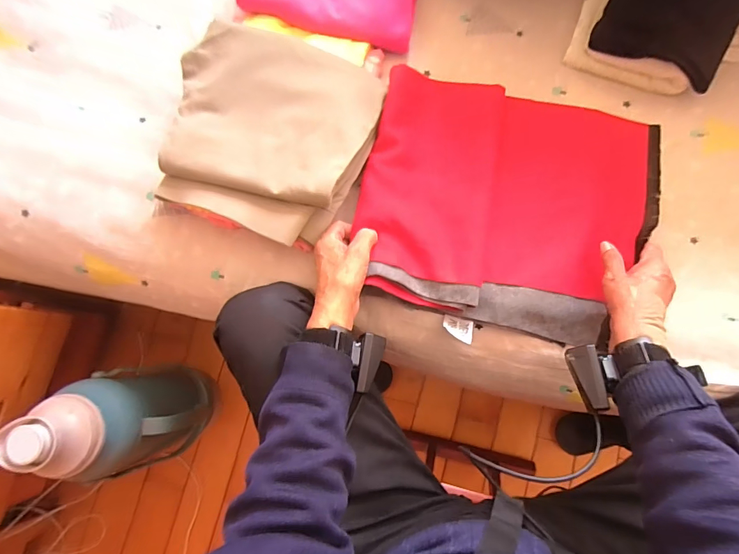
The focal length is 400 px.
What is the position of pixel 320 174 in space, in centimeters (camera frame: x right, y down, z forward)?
(-5.5, -12.0, 48.3)

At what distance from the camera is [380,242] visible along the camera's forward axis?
504mm

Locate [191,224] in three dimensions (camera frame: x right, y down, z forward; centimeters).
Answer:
(-23.6, -7.0, 56.4)

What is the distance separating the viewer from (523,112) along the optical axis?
55.3 cm

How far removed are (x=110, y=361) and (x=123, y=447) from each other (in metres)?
0.345

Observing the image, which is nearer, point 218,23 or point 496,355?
point 496,355

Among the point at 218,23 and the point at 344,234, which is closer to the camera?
the point at 344,234

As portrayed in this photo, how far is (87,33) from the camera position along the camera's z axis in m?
0.640

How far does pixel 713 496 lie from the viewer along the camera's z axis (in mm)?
267

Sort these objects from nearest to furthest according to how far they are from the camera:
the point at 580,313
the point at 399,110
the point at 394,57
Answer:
the point at 580,313 → the point at 399,110 → the point at 394,57

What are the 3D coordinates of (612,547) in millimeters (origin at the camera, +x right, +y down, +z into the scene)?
(279, 310, 421)

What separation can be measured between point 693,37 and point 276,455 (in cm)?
70.2

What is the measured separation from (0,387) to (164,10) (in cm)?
59.7

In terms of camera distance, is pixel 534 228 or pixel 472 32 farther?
pixel 472 32

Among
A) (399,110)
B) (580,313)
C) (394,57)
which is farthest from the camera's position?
(394,57)

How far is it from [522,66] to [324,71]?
29.7cm

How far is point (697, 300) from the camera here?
19.52 inches

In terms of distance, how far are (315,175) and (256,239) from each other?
12.7 centimetres

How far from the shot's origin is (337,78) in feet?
1.744

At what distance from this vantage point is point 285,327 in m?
0.441

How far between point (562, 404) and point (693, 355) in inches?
6.91

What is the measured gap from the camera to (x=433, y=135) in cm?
53.3

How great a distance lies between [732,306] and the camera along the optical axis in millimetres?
485
